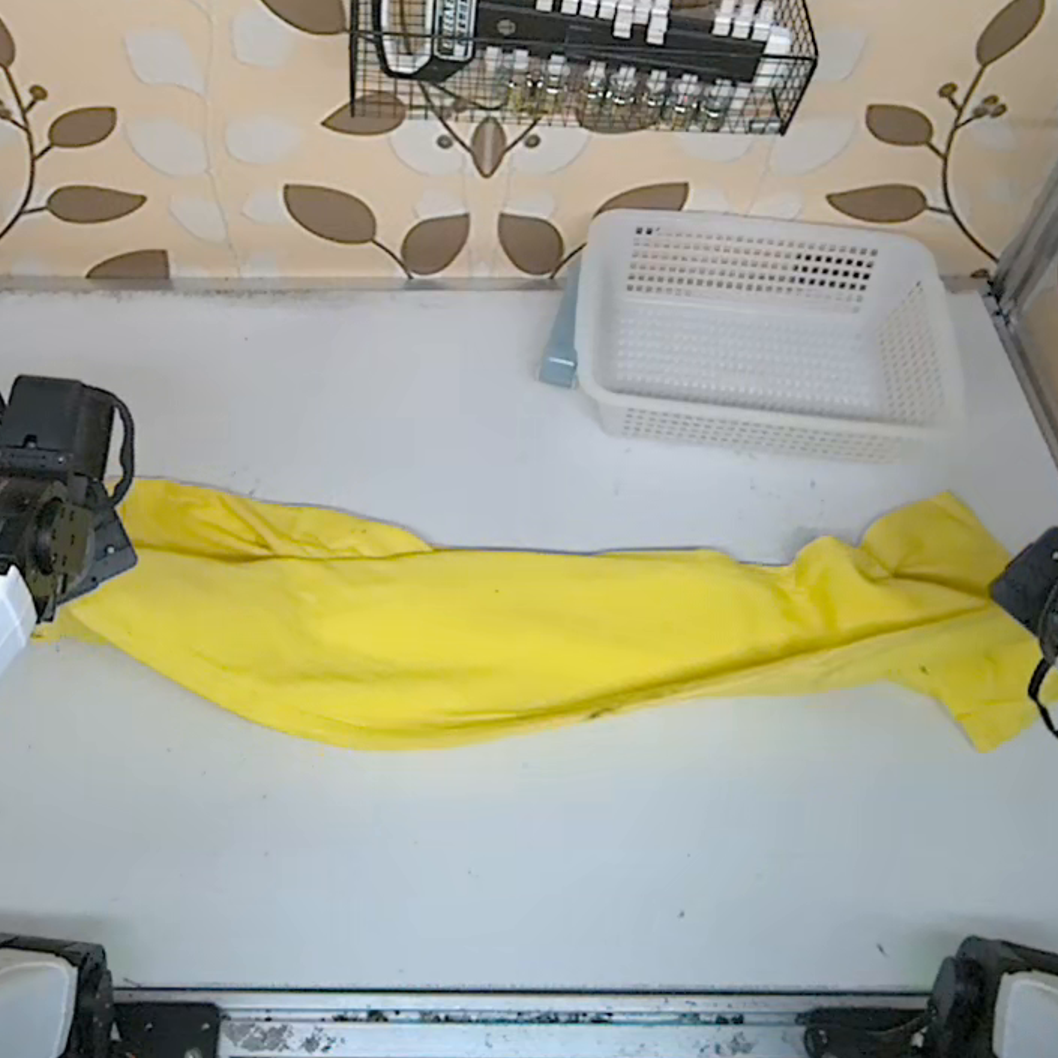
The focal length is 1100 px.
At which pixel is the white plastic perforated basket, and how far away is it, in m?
(814, 344), 1.180 m
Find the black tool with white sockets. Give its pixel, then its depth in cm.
(434, 20), 87.2 cm
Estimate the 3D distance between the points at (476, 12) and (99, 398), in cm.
43.2
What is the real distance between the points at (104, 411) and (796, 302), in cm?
80.0
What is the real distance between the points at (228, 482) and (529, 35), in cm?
49.5
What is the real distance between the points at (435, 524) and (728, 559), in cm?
26.6
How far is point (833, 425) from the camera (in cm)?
101.0
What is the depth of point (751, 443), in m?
1.056
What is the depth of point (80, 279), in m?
1.268
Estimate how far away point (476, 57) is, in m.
0.898
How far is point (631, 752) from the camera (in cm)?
86.0
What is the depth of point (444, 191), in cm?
116.8
